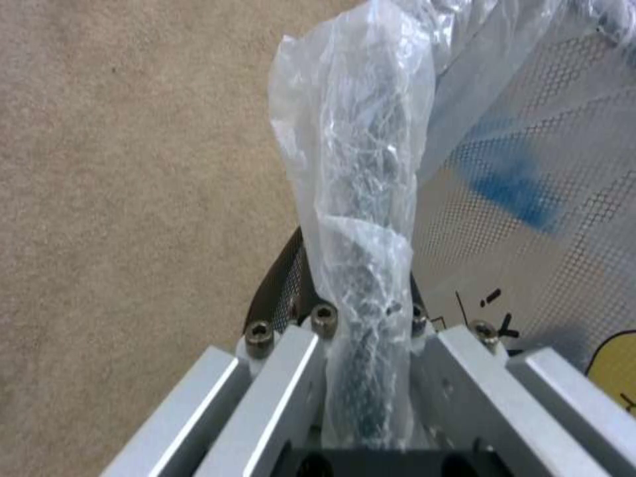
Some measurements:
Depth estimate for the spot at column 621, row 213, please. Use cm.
17.5
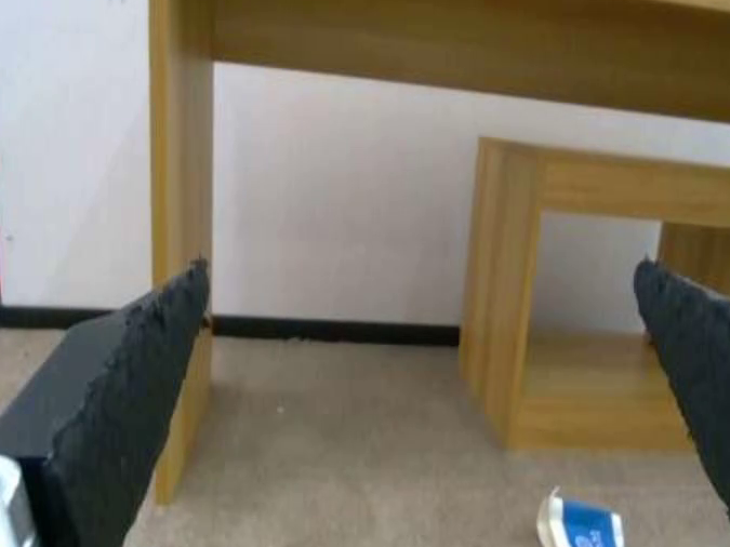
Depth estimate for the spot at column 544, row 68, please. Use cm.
113.8
